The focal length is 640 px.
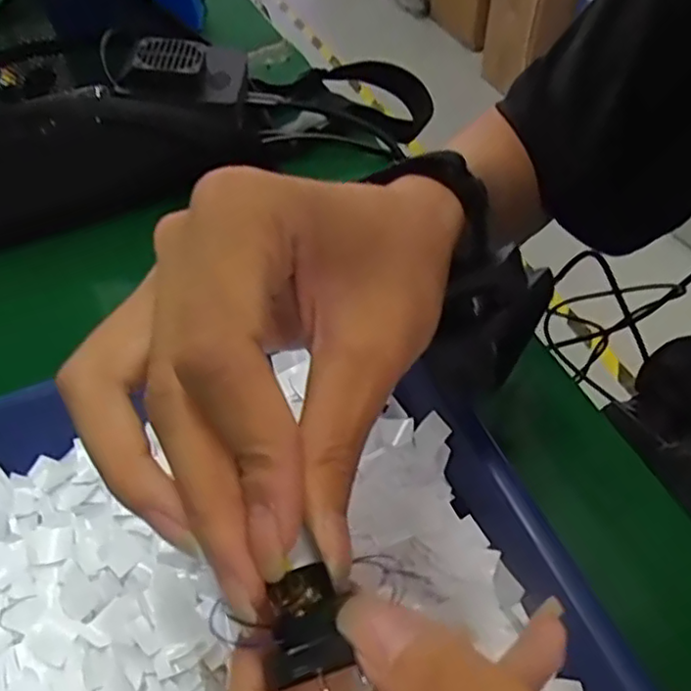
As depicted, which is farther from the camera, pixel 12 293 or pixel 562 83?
pixel 12 293

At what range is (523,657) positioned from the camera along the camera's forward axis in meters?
0.149

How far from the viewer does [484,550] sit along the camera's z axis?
24.2 centimetres

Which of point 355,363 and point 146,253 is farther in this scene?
point 146,253

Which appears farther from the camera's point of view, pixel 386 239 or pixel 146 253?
pixel 146 253

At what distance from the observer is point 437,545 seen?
0.243 m

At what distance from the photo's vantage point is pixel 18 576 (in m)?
0.255

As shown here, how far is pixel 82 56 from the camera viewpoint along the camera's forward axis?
52.2cm

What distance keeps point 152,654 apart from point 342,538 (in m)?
0.118

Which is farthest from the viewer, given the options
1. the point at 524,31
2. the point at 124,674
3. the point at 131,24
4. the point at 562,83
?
the point at 524,31

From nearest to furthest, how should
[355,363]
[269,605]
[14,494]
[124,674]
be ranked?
[269,605] → [355,363] → [124,674] → [14,494]

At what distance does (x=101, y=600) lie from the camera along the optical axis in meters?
0.246

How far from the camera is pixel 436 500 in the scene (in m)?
0.256

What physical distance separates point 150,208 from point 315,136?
0.413 ft

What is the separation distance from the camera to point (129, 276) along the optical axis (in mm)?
494

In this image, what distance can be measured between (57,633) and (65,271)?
0.293 metres

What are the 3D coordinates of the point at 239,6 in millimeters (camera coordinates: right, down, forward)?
(-108, -336, 682)

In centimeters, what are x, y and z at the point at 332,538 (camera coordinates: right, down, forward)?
(-0.3, 4.7, 15.2)

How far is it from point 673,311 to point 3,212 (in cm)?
50.9

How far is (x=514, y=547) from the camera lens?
0.783 ft

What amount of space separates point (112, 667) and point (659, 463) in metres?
0.308

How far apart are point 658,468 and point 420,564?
0.642ft

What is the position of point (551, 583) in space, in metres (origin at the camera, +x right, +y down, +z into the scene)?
(0.075, 0.087, 0.227)
